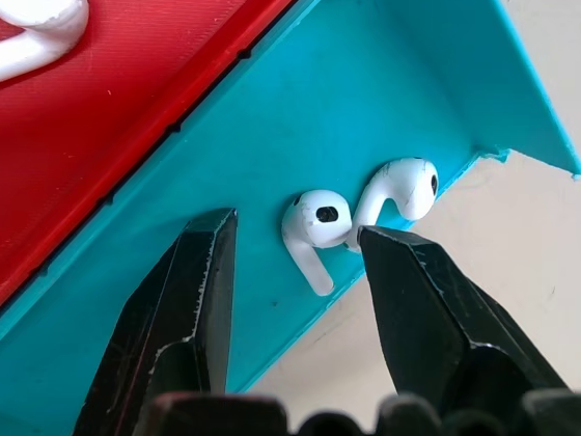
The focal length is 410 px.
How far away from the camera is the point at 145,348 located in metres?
0.060

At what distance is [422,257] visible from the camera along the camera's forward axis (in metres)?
0.079

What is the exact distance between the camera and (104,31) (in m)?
0.085

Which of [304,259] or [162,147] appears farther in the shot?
[304,259]

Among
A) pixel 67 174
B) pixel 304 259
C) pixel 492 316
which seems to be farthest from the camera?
pixel 304 259

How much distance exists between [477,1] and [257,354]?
0.393 feet

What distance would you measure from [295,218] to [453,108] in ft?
0.216

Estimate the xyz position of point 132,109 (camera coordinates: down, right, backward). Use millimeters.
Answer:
(-25, -36, -92)

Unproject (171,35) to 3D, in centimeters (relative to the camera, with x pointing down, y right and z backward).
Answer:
(-4.1, -2.7, -9.0)

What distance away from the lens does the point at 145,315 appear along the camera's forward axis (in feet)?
0.212

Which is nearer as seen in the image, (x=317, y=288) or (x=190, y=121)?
(x=190, y=121)

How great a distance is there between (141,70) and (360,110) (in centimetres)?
6.2

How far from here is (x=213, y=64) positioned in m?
0.083

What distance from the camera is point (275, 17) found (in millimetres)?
83

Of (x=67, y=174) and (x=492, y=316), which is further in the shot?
(x=67, y=174)

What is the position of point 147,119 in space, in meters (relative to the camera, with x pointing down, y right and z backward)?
(-0.021, -0.031, -0.086)

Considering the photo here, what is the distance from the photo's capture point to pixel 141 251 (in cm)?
10.4

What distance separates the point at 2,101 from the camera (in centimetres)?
8.2

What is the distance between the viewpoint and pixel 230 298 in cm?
9.3

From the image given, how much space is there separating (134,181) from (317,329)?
9.1cm

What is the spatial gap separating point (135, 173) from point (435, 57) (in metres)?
0.090

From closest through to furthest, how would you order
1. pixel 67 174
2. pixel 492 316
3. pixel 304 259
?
pixel 492 316 → pixel 67 174 → pixel 304 259

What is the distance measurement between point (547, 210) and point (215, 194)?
149 mm
